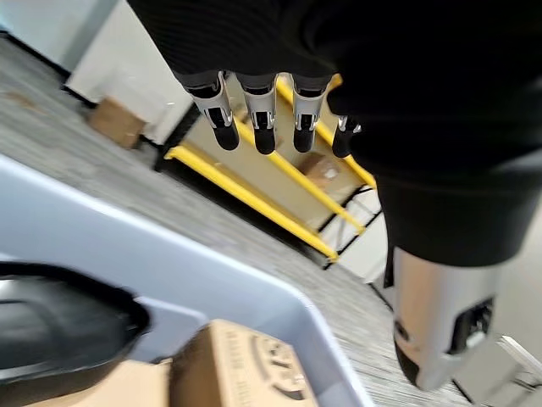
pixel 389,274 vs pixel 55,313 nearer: Pixel 389,274
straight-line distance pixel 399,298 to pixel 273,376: 0.23 m
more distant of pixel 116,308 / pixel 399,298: Pixel 116,308
